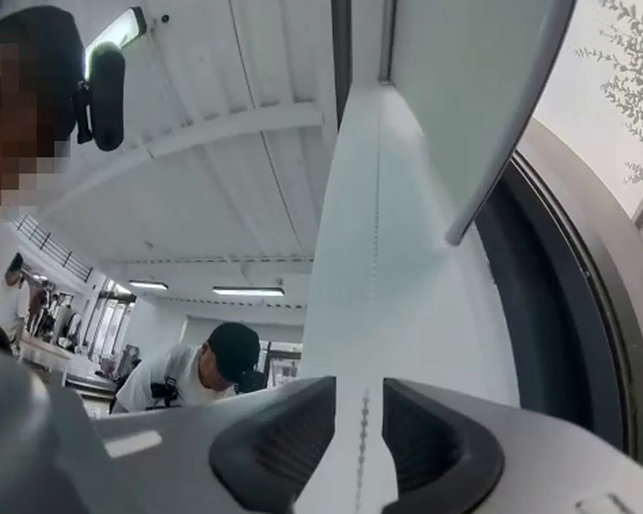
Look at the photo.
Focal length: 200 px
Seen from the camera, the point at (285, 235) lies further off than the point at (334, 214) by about 2.36 m.
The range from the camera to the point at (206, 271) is 3.60 m.
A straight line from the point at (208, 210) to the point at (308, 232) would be 1.29 m long.
